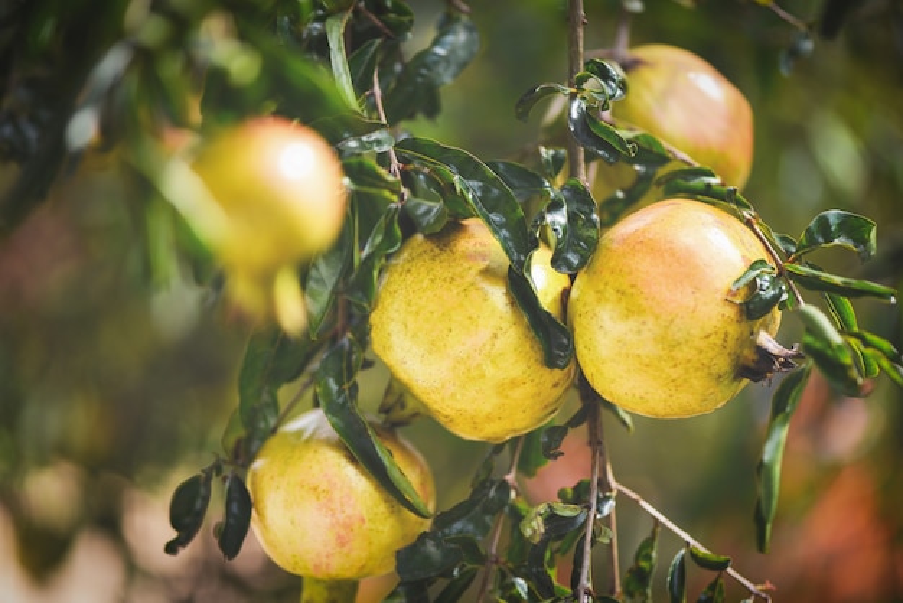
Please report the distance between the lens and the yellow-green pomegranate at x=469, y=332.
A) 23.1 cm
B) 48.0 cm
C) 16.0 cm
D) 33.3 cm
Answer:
B
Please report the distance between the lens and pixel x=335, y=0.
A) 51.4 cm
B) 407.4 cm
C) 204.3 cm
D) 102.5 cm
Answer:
A
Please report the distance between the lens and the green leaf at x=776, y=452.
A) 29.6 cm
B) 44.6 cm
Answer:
B
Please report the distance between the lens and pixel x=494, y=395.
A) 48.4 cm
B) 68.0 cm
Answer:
A
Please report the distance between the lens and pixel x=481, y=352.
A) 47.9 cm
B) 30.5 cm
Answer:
A
